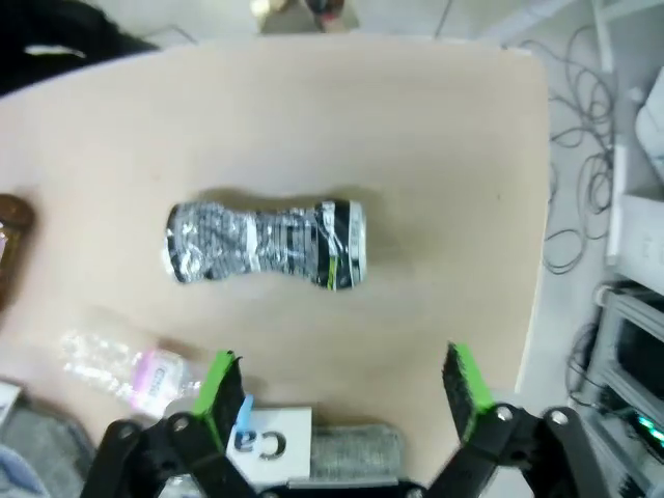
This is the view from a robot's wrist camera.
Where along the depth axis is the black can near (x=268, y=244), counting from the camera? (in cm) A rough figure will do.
23
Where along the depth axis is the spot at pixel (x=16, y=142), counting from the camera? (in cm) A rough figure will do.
25
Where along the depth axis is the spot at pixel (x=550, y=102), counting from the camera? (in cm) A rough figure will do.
101
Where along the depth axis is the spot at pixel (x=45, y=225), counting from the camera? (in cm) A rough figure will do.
27
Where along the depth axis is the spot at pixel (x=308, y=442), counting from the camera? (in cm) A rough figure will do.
28
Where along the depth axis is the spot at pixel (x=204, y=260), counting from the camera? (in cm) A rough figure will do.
23
